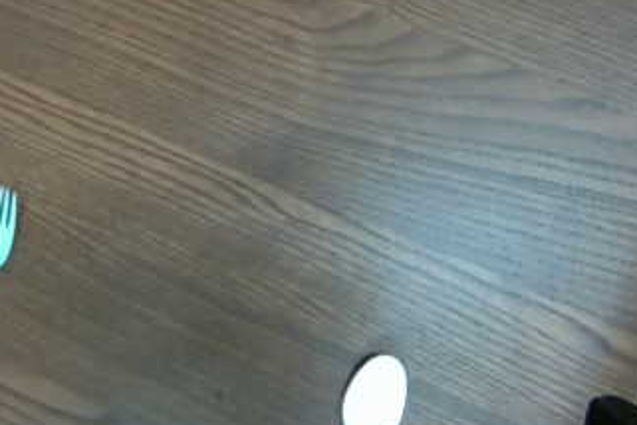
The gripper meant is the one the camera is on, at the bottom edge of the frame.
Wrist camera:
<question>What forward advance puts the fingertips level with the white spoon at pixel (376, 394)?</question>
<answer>0.205 metres</answer>
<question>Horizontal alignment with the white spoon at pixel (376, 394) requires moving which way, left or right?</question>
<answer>Right</answer>
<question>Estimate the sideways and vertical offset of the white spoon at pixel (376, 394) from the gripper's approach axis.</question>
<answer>Right by 0.060 metres and down by 0.190 metres</answer>
